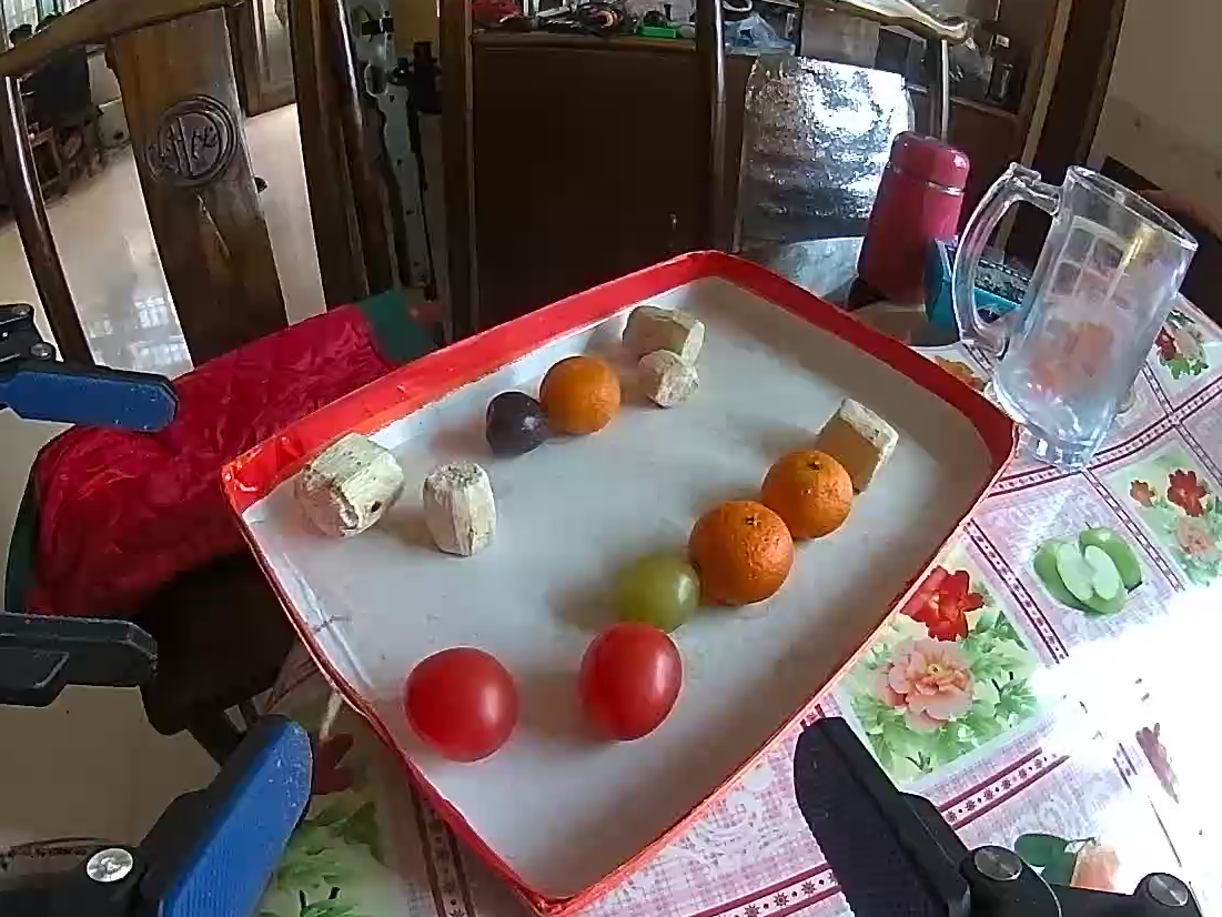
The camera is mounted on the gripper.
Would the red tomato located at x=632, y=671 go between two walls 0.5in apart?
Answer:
No
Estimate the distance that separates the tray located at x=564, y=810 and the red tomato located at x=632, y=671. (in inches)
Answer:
~1.8in
